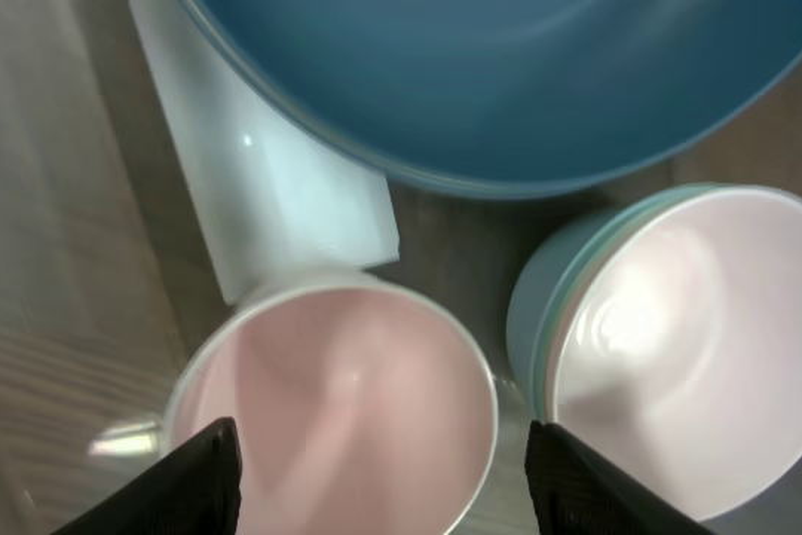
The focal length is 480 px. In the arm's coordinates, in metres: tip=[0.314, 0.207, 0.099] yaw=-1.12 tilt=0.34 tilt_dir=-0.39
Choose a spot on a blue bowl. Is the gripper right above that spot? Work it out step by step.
Blue bowl: pixel (501, 98)
Spot straight below the gripper: (336, 313)
Error right in the image: about 0.064 m
Error up in the image: about 0.078 m
Image right, in the arm's axes = (cos(yaw), sin(yaw)) = (cos(-1.12), sin(-1.12)) = (0.436, -0.900)
Image up, in the arm's axes = (-sin(yaw), cos(yaw)) = (0.900, 0.436)
Move = error right * image right + error up * image up = 0.064 * (0.436, -0.900) + 0.078 * (0.900, 0.436) = (0.098, -0.024) m
Target = tip + move = (0.314, 0.207) + (0.098, -0.024) = (0.412, 0.183) m
Distance to move = sqrt(0.098^2 + (-0.024)^2) = 0.101 m
Lined up (within 0.02 m)? 0.101 >= 0.02, so no
